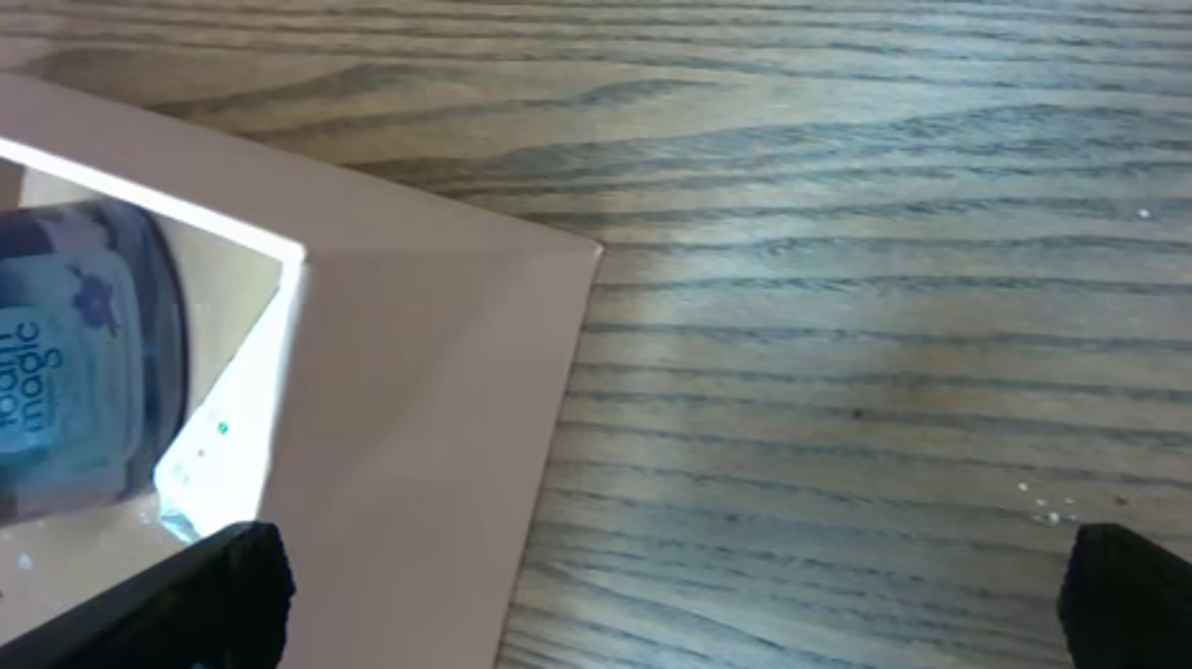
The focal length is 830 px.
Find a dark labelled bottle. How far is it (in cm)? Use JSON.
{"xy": [21, 366], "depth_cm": 19.1}
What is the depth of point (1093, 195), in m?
0.172
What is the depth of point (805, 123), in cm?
18.7
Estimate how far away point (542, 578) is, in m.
0.208
